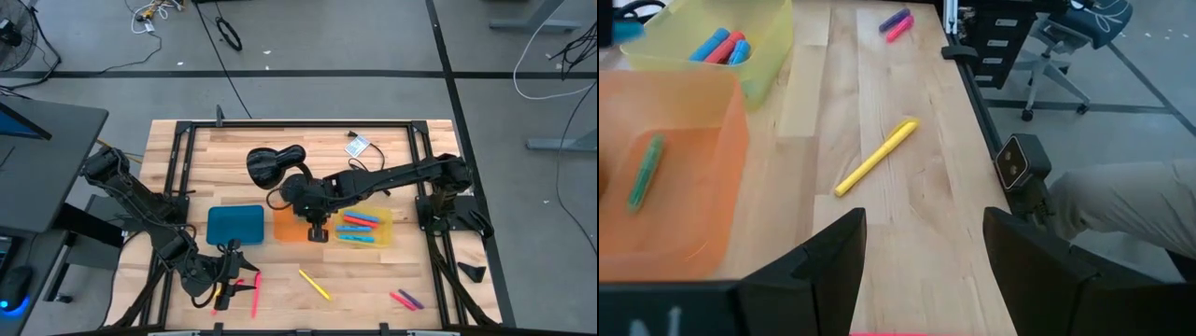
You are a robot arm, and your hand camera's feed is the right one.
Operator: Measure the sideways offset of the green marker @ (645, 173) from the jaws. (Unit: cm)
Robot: 25.0 to the left
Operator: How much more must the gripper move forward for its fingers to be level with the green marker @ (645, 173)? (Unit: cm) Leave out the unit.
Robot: 16.5
